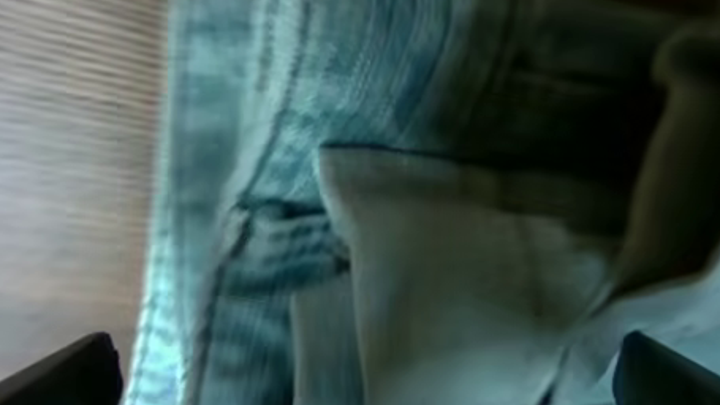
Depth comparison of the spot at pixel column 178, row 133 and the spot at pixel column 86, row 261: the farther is the spot at pixel column 86, row 261.
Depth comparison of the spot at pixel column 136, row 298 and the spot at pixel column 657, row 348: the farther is the spot at pixel column 136, row 298.
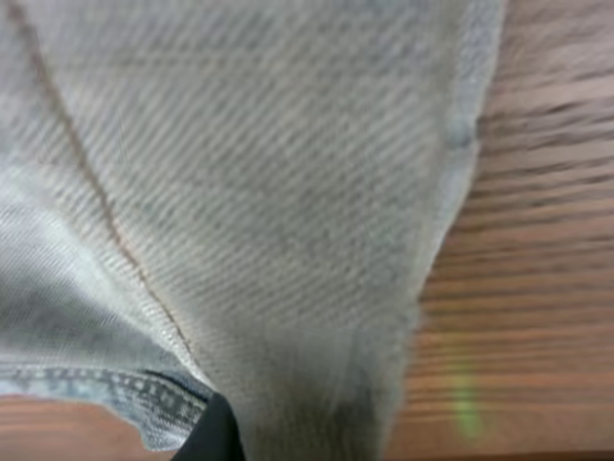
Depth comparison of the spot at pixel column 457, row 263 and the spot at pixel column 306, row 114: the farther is the spot at pixel column 457, row 263.
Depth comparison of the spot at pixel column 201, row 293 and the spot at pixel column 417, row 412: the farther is the spot at pixel column 417, row 412.
